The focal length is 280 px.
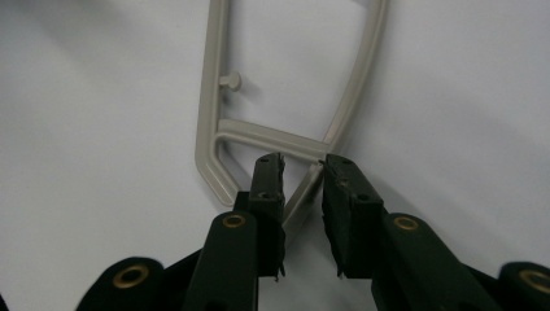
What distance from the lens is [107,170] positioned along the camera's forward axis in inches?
5.90

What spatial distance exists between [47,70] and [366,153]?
201 millimetres

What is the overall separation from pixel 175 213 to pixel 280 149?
0.203ft

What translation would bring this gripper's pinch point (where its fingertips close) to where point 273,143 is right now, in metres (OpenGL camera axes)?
(-0.009, 0.012, -0.008)

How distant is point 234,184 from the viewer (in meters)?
0.130

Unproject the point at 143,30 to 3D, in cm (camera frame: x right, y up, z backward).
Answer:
(-8.3, 7.9, -17.7)

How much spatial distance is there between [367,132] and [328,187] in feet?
0.190

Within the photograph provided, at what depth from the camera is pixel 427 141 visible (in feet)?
0.428

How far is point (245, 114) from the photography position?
0.486 ft

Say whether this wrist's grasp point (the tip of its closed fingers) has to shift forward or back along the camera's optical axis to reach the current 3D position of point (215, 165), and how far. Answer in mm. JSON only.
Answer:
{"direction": "forward", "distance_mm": 24}

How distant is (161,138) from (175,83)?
33 mm

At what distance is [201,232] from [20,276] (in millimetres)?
95

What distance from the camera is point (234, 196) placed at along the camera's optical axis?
121 millimetres

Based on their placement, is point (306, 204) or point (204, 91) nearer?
point (306, 204)

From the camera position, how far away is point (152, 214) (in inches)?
5.45

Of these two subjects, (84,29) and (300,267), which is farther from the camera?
(84,29)

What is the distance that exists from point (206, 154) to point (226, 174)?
15 millimetres

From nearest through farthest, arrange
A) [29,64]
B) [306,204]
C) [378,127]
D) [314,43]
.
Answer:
[306,204], [378,127], [314,43], [29,64]

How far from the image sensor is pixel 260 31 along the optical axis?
0.537ft

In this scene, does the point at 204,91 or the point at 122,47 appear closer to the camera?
the point at 204,91

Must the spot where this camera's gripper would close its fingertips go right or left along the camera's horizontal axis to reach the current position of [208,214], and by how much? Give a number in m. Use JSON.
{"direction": "left", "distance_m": 0.040}

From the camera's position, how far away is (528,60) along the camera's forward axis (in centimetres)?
13.6

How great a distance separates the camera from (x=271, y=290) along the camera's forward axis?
11.9 centimetres

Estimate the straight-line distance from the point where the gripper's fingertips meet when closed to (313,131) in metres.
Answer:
0.034

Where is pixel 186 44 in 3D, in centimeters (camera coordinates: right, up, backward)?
(-5.3, 6.6, -16.8)

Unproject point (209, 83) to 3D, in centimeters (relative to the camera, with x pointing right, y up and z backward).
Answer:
(-3.5, 3.9, -15.4)

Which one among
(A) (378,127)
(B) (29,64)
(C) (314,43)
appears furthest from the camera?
(B) (29,64)
